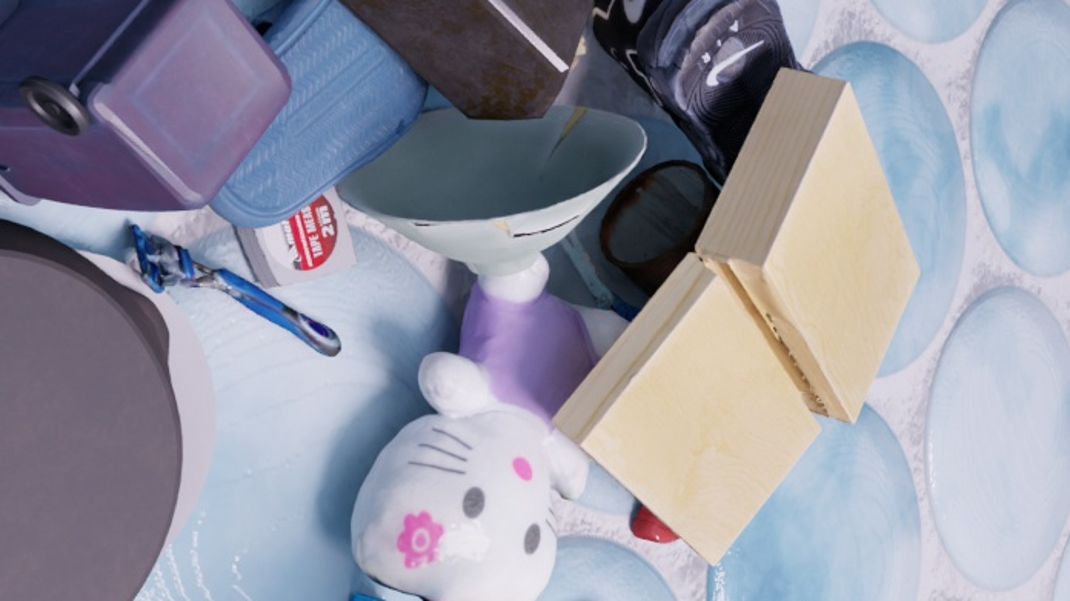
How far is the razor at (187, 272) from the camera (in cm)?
74.3
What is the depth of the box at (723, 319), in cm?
86.7
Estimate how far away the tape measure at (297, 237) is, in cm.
76.8
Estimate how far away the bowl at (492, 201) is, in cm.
77.8
